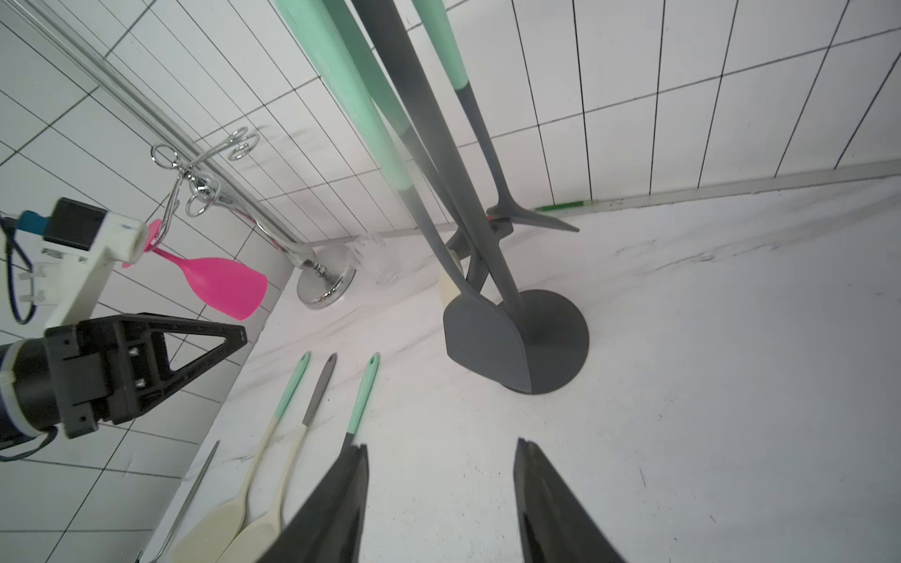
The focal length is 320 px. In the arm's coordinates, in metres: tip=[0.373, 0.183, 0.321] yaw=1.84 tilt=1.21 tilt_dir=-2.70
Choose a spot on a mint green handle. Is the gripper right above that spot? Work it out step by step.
Mint green handle: pixel (373, 360)
Going straight down, the gripper lands at: (568, 537)
Error right in the image: about -0.253 m
Error up in the image: about 0.221 m
Image right, in the arm's axes = (cos(yaw), sin(yaw)) = (cos(1.84), sin(1.84)) = (-0.266, 0.964)
Image up, in the arm's axes = (-sin(yaw), cos(yaw)) = (-0.964, -0.266)
Move = error right * image right + error up * image up = -0.253 * (-0.266, 0.964) + 0.221 * (-0.964, -0.266) = (-0.146, -0.303) m
Target = tip + move = (0.373, 0.183) + (-0.146, -0.303) = (0.227, -0.120) m
Length of the move = sqrt((-0.146)^2 + (-0.303)^2) = 0.336 m
Lined up (within 0.02 m)? 0.336 >= 0.02, so no
